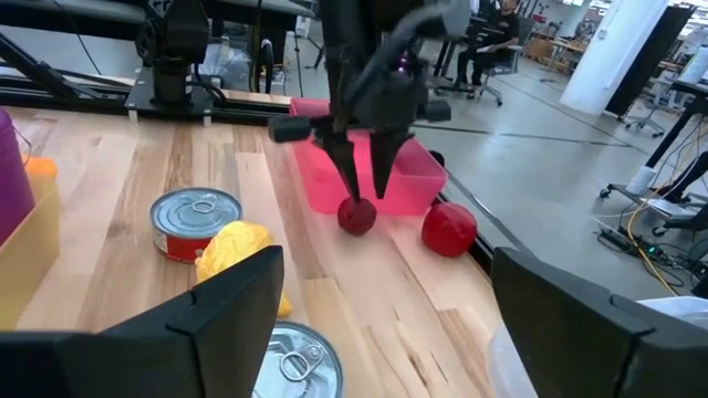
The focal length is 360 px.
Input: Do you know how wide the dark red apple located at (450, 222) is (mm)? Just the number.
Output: 61
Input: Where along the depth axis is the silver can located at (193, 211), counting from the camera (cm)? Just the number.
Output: 35.7
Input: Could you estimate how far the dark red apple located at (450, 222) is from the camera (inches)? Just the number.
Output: 16.4
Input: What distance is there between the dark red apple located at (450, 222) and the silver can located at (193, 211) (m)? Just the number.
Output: 0.280
